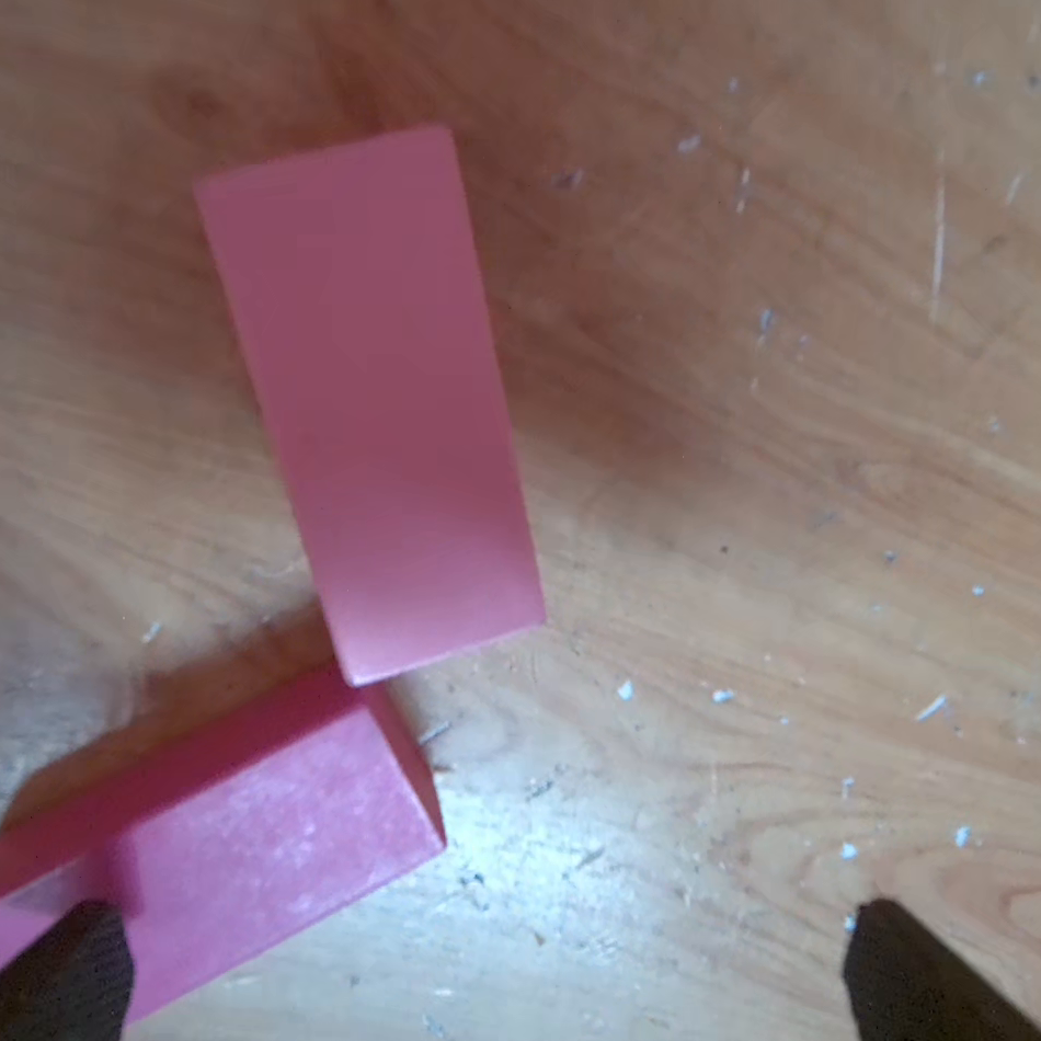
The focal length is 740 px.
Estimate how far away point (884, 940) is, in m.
0.087
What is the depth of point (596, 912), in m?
0.137
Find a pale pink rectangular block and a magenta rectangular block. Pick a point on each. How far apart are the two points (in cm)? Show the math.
Pale pink rectangular block: pixel (369, 402), depth ≈ 8.8 cm
Magenta rectangular block: pixel (216, 861), depth ≈ 10.0 cm
Difference in the image plane ≈ 6.1 cm
Depth difference = 10.0 - 8.8 = 1.2 cm
Distance = sqrt(difference in the image plane^2 + depth difference^2) = sqrt(6.1^2 + 1.2^2) = 6.2 cm
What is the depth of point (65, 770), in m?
0.107
